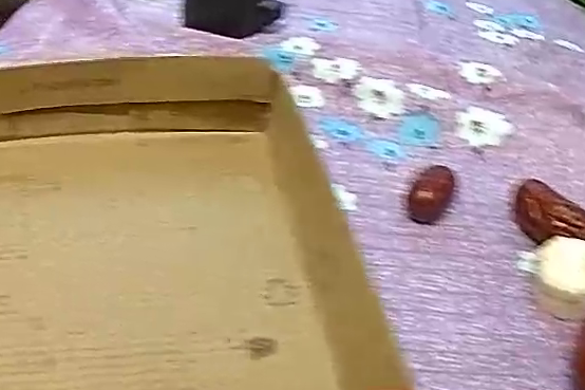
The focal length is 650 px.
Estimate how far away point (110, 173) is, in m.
0.269
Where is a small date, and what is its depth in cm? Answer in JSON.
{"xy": [542, 212], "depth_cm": 28.4}
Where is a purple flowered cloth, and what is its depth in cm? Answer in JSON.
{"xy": [418, 45], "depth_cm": 41.2}
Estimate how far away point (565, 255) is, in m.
0.262
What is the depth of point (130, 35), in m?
0.339
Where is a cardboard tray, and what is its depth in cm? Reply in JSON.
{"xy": [60, 293], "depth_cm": 21.9}
